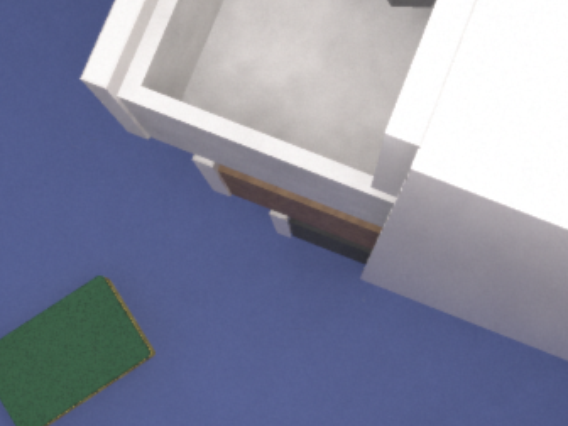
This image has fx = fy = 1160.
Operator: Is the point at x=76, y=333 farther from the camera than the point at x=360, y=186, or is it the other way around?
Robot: The point at x=76, y=333
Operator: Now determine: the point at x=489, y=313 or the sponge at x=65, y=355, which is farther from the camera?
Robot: The sponge at x=65, y=355
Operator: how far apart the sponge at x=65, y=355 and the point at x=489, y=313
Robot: 31.4 centimeters
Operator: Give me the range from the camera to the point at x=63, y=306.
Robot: 86.2 centimeters
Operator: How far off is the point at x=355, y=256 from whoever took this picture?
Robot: 84.3 centimeters
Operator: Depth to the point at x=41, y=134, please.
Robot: 90.9 centimeters
